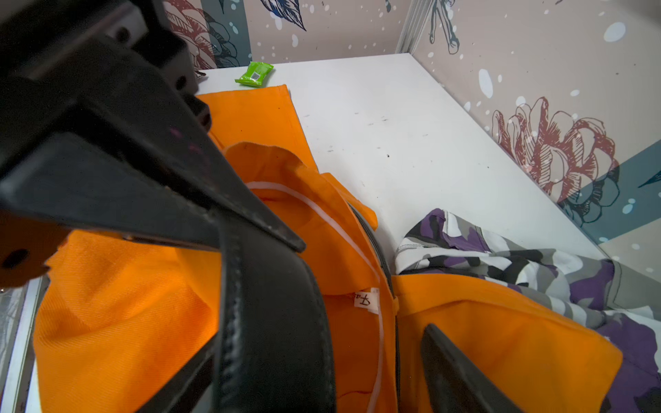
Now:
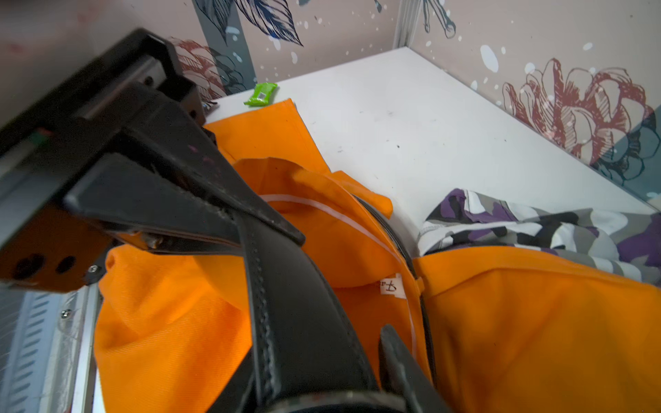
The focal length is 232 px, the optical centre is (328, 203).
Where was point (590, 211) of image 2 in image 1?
[553, 251]
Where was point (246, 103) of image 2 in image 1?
[237, 81]
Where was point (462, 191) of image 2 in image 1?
[442, 212]
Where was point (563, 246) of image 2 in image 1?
[527, 283]
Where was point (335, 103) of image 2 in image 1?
[331, 98]
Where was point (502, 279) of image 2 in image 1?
[470, 311]
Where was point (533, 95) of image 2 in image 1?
[519, 128]
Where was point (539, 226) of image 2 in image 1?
[509, 262]
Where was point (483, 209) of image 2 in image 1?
[460, 233]
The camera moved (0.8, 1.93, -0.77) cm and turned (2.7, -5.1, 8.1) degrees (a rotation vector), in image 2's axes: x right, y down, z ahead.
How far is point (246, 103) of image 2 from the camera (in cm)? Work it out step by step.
Same point in image 1: (237, 81)
Lens distortion: small, but non-square pixels can throw off triangulation
Depth ≈ 51.7 cm
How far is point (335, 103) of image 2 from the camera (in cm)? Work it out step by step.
Same point in image 1: (331, 98)
Lens distortion: small, but non-square pixels can throw off triangulation
Depth ≈ 52.3 cm
